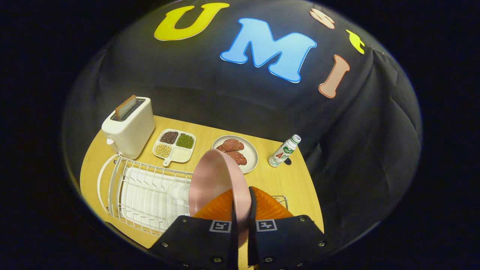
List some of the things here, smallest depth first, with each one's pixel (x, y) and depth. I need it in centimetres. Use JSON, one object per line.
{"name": "white divided tray", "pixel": [177, 154], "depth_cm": 40.7}
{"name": "white bottle", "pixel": [287, 149], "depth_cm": 45.9}
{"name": "brown meat patty", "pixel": [237, 156], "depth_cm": 49.2}
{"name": "brown meat patty", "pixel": [230, 145], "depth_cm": 52.6}
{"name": "white plate", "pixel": [249, 152], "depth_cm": 54.9}

